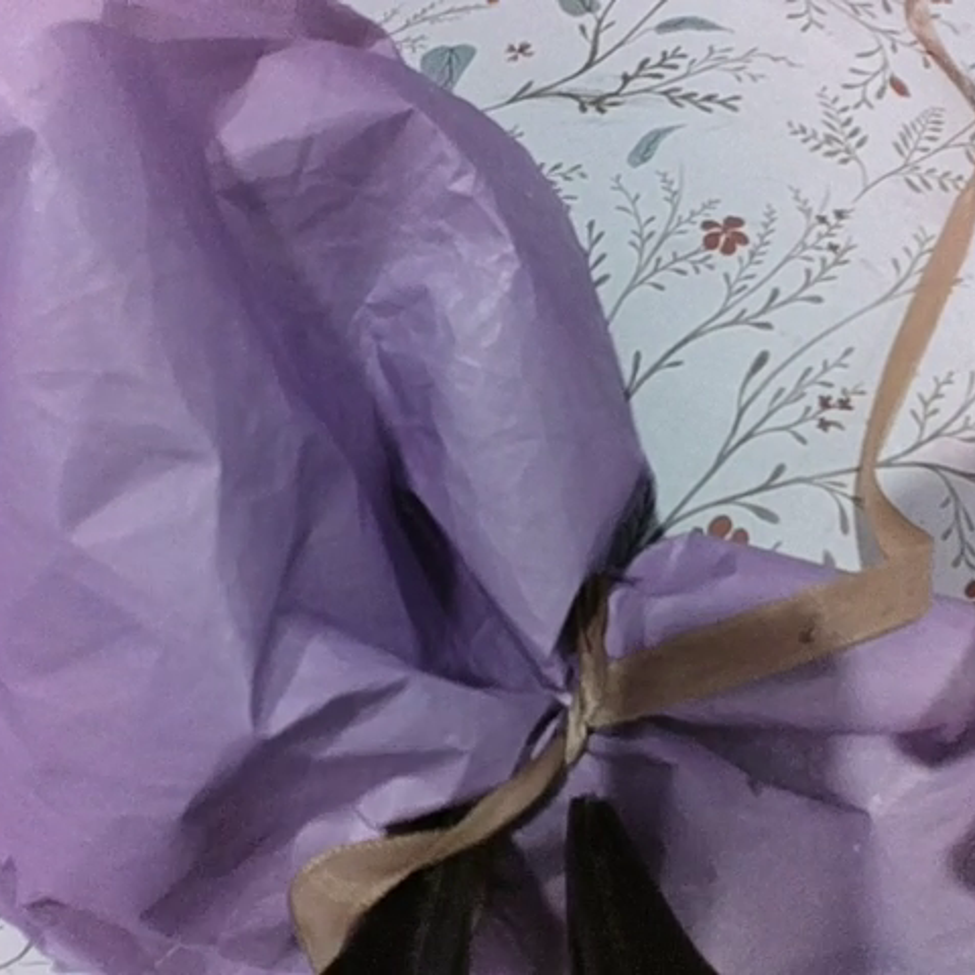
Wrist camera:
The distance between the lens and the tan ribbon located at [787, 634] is 96 mm.
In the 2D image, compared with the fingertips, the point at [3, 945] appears lower.
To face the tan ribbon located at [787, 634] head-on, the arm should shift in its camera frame up.
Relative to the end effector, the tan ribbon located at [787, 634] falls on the right.
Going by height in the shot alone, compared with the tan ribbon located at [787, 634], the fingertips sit lower.
